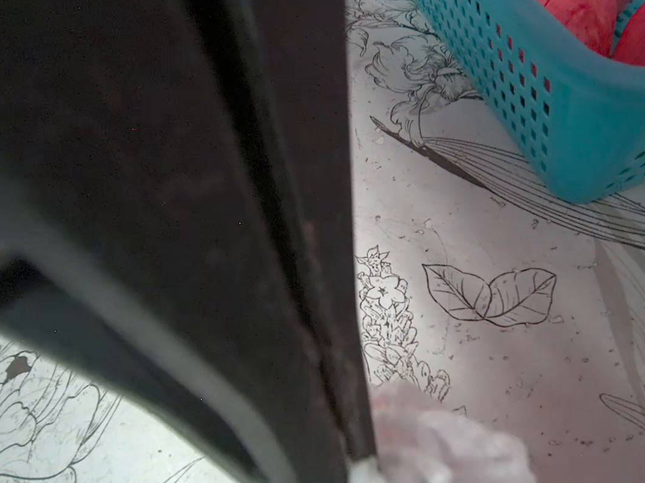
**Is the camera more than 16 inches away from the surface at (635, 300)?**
No

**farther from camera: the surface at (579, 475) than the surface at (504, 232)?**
No

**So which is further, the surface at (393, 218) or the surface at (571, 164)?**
The surface at (393, 218).

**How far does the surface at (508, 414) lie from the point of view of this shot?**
Estimated at 6.9 inches.

